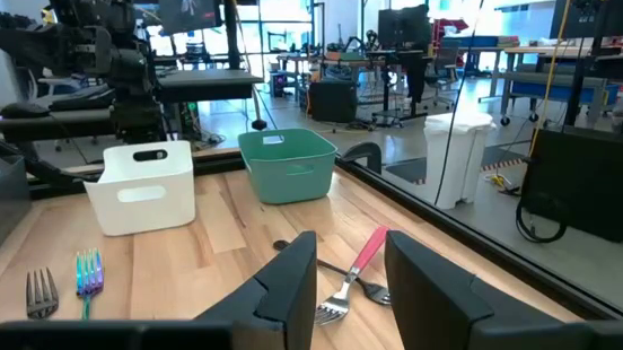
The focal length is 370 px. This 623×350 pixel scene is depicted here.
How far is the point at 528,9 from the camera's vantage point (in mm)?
4376

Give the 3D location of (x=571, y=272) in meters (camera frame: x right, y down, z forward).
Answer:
(1.289, 0.483, 1.752)

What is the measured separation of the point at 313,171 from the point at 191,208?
18.9 cm

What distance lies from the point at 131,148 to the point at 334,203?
35.0 cm

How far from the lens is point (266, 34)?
16.836 ft

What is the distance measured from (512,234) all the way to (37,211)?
2251 millimetres

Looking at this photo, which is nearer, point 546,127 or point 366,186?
point 366,186

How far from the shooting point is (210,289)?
1.272ft

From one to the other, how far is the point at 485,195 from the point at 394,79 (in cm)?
275.3

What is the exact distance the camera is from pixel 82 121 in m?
1.05

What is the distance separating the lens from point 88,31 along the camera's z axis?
1.645ft

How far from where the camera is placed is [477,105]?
4.83 m

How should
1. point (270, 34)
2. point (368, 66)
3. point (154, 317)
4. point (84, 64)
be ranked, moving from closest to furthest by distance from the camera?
point (154, 317)
point (84, 64)
point (368, 66)
point (270, 34)

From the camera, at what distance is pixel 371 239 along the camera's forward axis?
0.44m

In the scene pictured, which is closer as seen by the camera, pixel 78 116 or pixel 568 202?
pixel 78 116

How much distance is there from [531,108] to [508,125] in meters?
0.56

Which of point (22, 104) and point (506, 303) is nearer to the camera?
point (506, 303)

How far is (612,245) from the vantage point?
6.432 feet

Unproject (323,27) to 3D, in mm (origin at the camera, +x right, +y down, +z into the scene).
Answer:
(169, -2054, 5128)

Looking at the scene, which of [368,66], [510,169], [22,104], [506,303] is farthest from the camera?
[368,66]

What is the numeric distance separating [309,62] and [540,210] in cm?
368.1

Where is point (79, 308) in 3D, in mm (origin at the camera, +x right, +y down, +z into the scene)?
(-230, 133, 362)

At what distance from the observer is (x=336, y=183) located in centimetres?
67.2
